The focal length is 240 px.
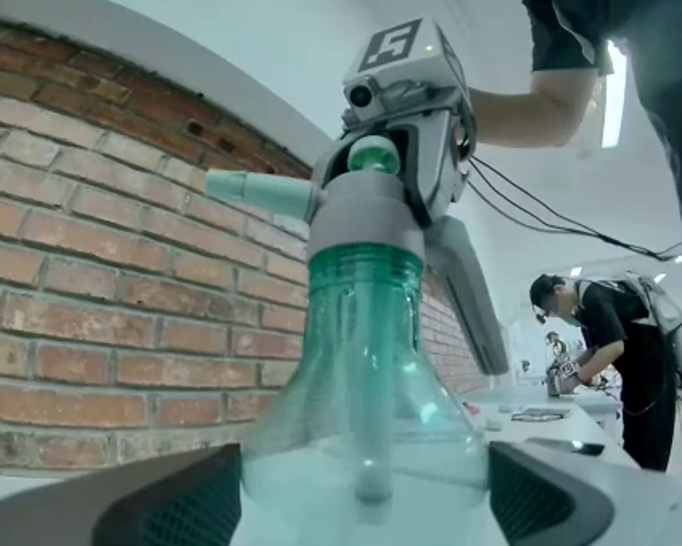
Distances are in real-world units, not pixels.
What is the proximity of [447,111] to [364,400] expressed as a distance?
19.3 centimetres

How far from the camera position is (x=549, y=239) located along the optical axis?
2411mm

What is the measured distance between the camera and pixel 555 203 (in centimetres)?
218.5

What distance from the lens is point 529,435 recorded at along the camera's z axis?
35.4 cm

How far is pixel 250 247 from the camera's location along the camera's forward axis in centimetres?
49.4

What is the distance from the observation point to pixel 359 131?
204mm

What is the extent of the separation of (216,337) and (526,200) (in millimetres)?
3062

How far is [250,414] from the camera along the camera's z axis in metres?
0.38

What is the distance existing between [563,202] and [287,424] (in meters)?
3.35

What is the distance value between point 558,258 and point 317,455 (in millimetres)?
3775

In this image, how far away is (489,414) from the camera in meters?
0.60

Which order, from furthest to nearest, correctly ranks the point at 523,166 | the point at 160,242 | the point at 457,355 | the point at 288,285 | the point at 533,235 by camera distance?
the point at 533,235 > the point at 523,166 > the point at 457,355 > the point at 288,285 > the point at 160,242

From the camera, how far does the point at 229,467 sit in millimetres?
59

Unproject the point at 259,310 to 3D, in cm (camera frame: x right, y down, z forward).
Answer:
(-16.1, 6.9, 47.0)

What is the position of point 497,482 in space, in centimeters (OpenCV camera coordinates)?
(5.2, 6.9, 5.2)

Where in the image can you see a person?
(612, 340)

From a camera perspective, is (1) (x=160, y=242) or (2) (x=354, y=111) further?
(1) (x=160, y=242)

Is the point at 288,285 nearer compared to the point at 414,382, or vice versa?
the point at 414,382
